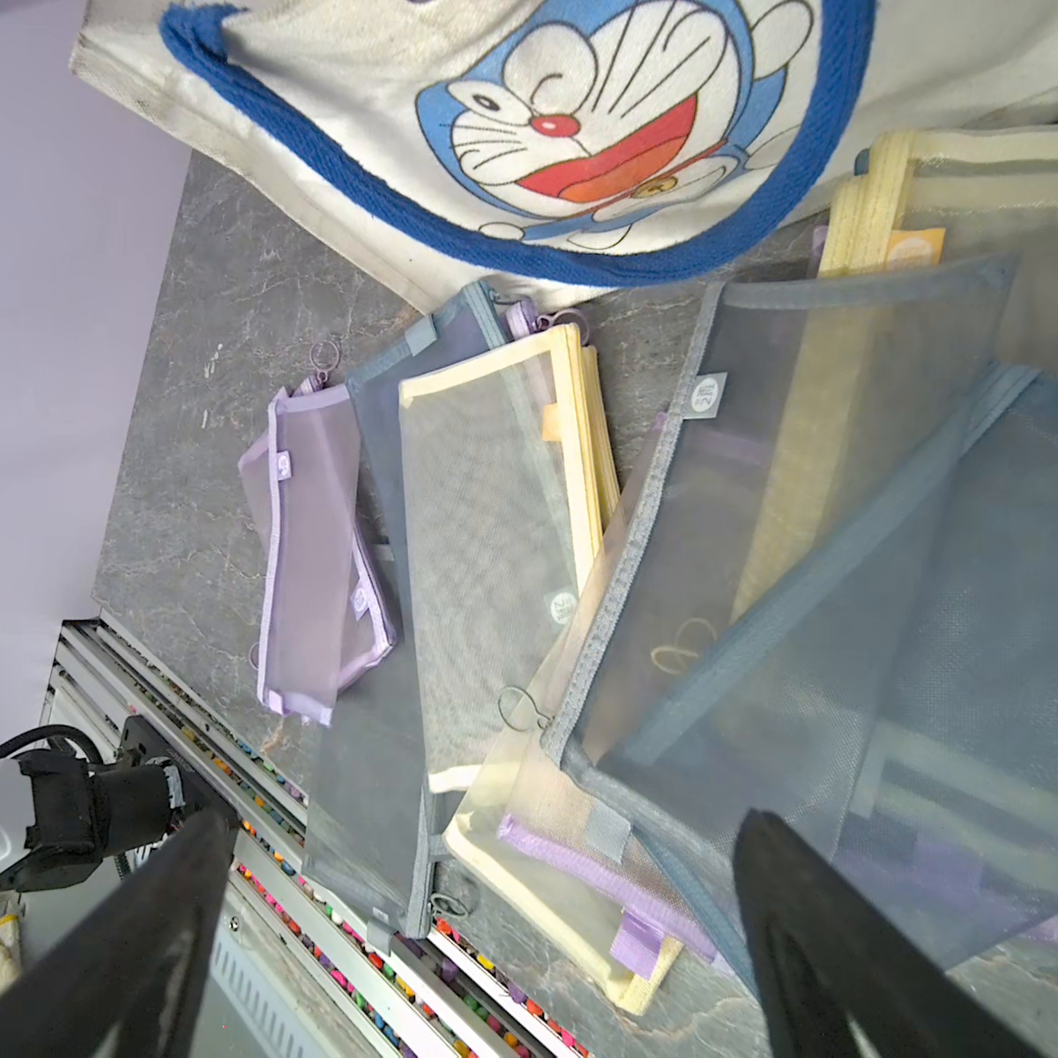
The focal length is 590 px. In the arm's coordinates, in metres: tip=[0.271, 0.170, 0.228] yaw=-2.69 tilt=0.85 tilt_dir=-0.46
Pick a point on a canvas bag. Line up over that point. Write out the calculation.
Canvas bag: at (324, 93)
Where the gripper would land: (734, 721)
Error right in the picture ≈ -0.078 m
Error up in the picture ≈ 0.190 m
Picture right, in the arm's axes = (cos(yaw), sin(yaw)) = (cos(-2.69), sin(-2.69)) = (-0.900, -0.436)
Picture up, in the arm's axes = (-sin(yaw), cos(yaw)) = (0.436, -0.900)
Move = error right * picture right + error up * picture up = -0.078 * (-0.900, -0.436) + 0.190 * (0.436, -0.900) = (0.153, -0.137) m
Goal = tip + move = (0.271, 0.170) + (0.153, -0.137) = (0.424, 0.033) m
Distance to move = sqrt(0.153^2 + (-0.137)^2) = 0.205 m
Lined up before moving (within 0.02 m)? 0.205 >= 0.02, so no
